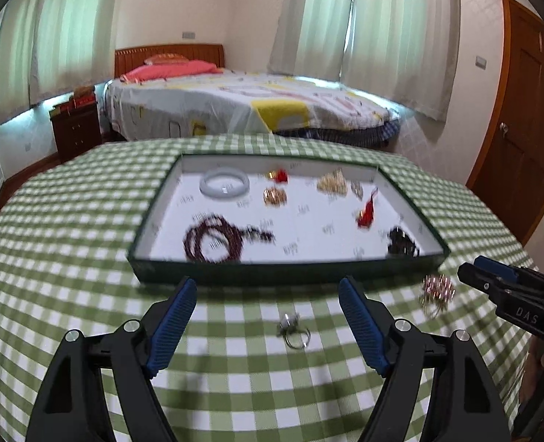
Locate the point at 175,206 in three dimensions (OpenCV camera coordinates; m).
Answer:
(-0.120, -0.019, 0.265)

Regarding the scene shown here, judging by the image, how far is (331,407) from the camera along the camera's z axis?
11.3cm

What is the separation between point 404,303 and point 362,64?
182.4cm

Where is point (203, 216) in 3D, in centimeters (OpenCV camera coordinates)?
(-7.9, -0.5, 25.6)

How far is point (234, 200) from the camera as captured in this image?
288 mm

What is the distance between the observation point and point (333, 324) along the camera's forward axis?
6.65 inches

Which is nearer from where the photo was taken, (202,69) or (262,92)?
(262,92)

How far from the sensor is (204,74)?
174.4 cm

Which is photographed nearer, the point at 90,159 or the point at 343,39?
the point at 90,159

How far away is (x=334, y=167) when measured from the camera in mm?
356

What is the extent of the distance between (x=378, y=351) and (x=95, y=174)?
1.489 ft

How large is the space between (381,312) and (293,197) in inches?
9.33

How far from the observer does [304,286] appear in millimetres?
198

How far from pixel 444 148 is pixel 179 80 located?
1947mm

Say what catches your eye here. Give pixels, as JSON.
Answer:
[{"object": "silver ring", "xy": [296, 335]}, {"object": "pale bangle", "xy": [224, 182]}, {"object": "dark bead string", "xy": [213, 241]}]

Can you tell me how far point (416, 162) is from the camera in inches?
58.99

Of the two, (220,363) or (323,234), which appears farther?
(323,234)

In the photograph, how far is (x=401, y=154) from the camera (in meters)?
1.553
